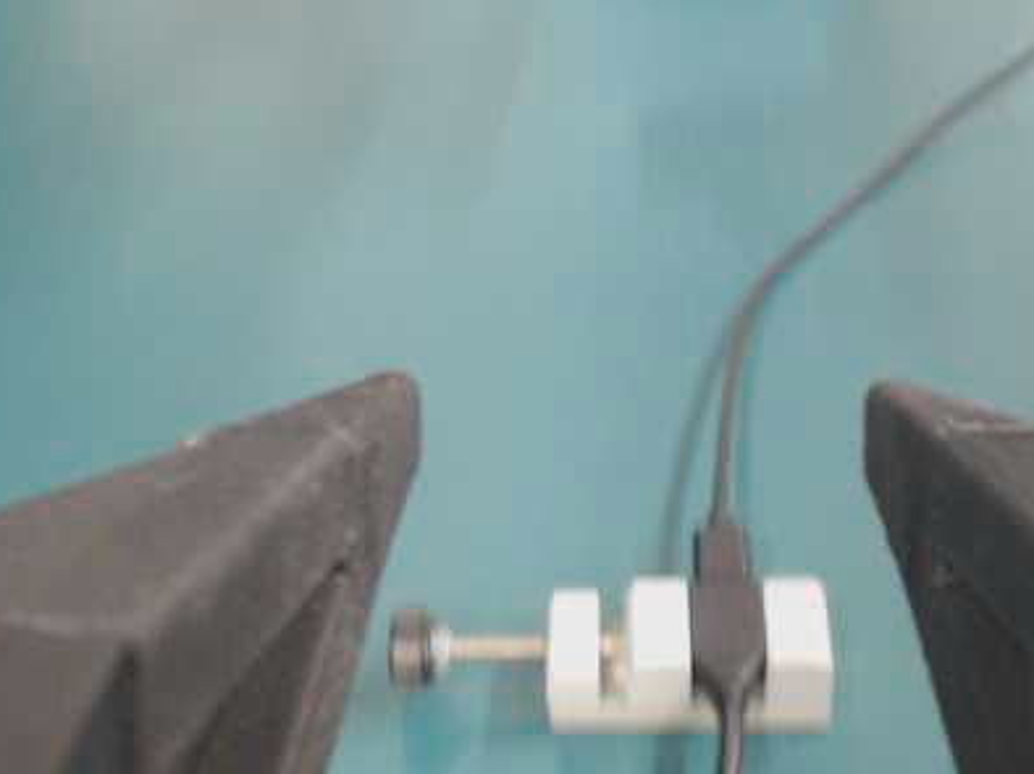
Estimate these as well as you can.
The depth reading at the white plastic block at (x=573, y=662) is 35 centimeters.
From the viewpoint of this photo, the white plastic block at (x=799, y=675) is 34 centimeters away.
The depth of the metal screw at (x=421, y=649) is 36 centimeters.
